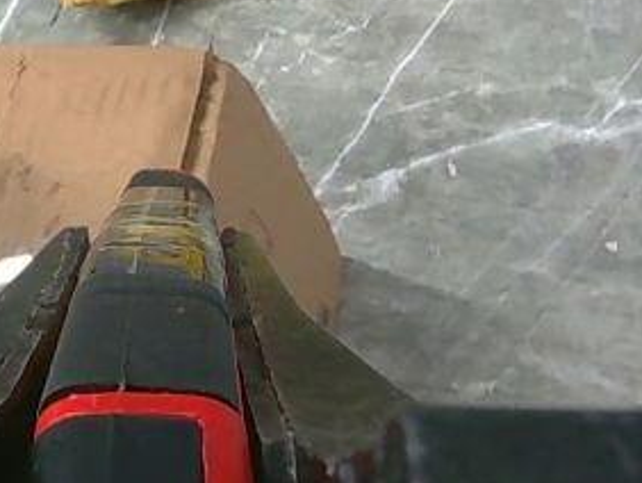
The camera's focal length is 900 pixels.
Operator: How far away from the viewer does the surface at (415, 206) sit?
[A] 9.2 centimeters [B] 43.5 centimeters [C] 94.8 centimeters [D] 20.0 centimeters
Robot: [B] 43.5 centimeters
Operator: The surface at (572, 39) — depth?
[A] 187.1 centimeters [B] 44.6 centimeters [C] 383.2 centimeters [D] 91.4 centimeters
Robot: [B] 44.6 centimeters
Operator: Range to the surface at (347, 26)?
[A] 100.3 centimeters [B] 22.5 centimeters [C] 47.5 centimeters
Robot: [C] 47.5 centimeters
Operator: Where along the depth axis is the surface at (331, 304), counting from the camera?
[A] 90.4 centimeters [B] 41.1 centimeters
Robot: [B] 41.1 centimeters
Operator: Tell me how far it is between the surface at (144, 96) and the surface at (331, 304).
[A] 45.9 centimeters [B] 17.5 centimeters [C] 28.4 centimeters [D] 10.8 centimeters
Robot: [B] 17.5 centimeters
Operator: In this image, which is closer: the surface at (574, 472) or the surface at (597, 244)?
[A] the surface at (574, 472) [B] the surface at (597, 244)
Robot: [A] the surface at (574, 472)
